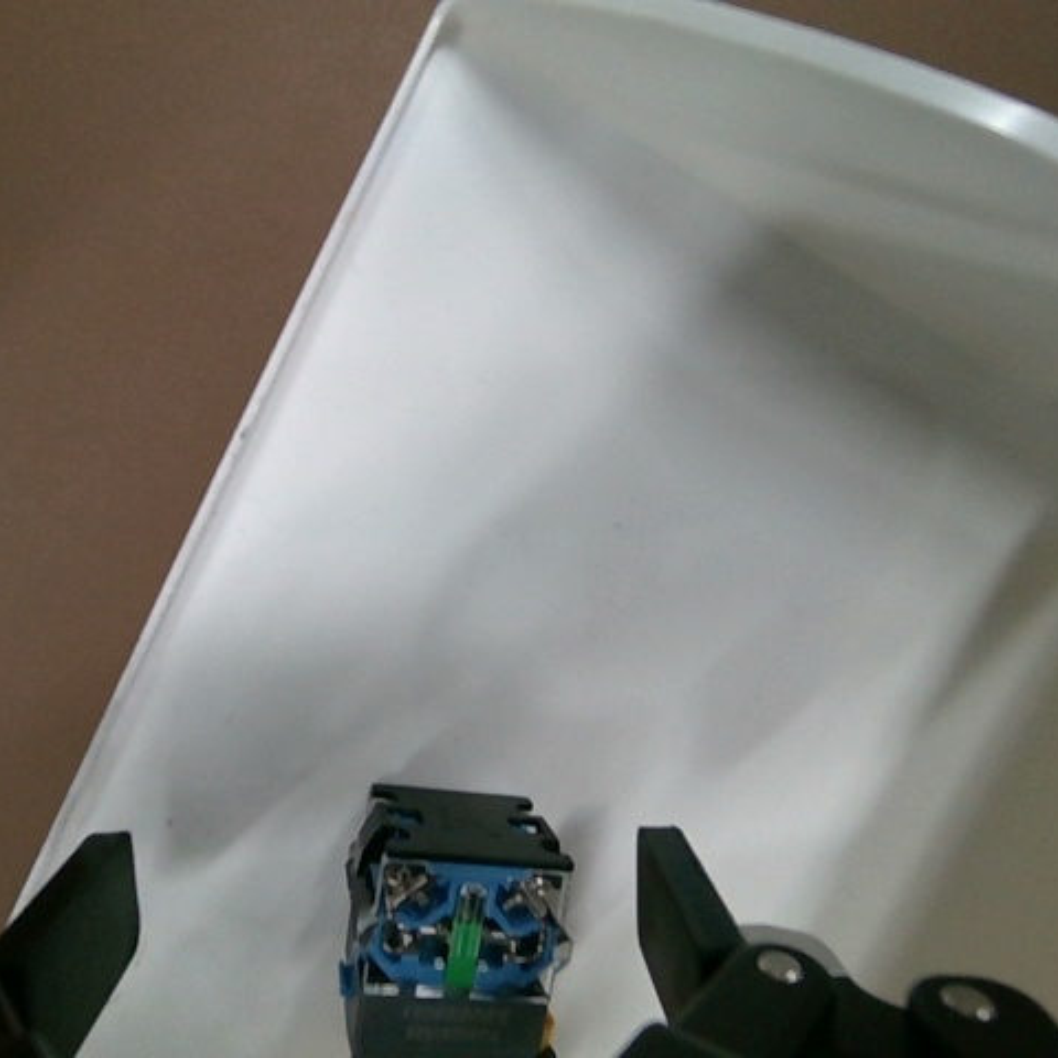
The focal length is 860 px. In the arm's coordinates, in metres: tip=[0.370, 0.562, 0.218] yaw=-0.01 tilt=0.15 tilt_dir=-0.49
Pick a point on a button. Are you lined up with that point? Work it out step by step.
Button: at (457, 915)
Going straight down, the gripper lands at: (385, 842)
Error right in the picture ≈ 0.011 m
Error up in the picture ≈ -0.004 m
Picture right, in the arm's axes = (cos(yaw), sin(yaw)) = (cos(-0.01), sin(-0.01)) = (1.000, -0.010)
Picture up, in the arm's axes = (-sin(yaw), cos(yaw)) = (0.010, 1.000)
Move = error right × picture right + error up × picture up = 0.011 × (1.000, -0.010) + (-0.004) × (0.010, 1.000) = (0.011, -0.004) m
New position = tip + move = (0.370, 0.562) + (0.011, -0.004) = (0.381, 0.558) m
Length of the move = √(0.011² + (-0.004)²) = 0.012 m
Lined up (within 0.02 m)? 0.012 < 0.02, so yes
